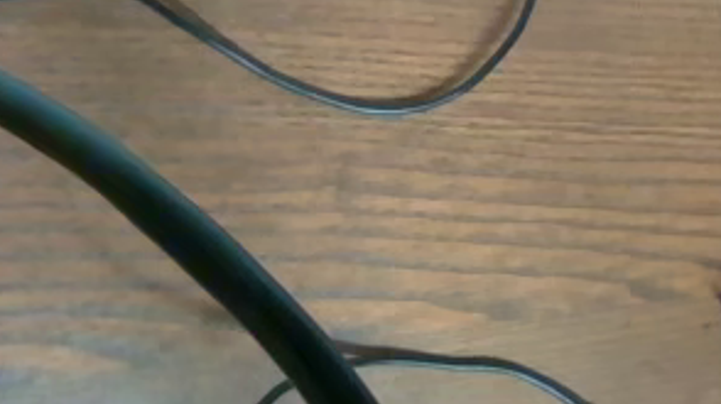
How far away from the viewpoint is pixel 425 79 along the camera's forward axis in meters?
0.384

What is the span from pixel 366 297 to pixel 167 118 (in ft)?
0.381

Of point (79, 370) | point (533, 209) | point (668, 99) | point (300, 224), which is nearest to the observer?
point (79, 370)

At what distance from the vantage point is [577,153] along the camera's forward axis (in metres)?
0.400

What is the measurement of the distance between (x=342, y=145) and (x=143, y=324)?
0.115 meters

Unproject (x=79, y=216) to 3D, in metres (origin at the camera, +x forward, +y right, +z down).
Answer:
(0.344, -0.112, 0.006)

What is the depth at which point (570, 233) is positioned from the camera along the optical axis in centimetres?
39.5

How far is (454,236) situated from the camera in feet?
1.249

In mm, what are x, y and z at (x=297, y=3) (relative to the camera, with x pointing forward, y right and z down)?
(373, -27, -90)

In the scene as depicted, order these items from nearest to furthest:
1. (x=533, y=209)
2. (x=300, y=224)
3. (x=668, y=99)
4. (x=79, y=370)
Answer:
(x=79, y=370) → (x=300, y=224) → (x=533, y=209) → (x=668, y=99)

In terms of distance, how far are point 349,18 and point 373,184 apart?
0.258 ft

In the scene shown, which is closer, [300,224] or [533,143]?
[300,224]

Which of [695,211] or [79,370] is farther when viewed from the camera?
[695,211]

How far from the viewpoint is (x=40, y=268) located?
1.111 ft

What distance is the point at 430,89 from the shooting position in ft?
1.261

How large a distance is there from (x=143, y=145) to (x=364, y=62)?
0.104 meters

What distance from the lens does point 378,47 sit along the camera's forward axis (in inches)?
14.96

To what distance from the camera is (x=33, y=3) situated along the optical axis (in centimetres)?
34.7

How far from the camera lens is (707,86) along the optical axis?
0.424 meters

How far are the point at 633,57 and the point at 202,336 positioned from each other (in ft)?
0.852

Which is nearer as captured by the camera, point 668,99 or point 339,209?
point 339,209

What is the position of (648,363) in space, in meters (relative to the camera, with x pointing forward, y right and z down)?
(0.400, 0.151, 0.085)
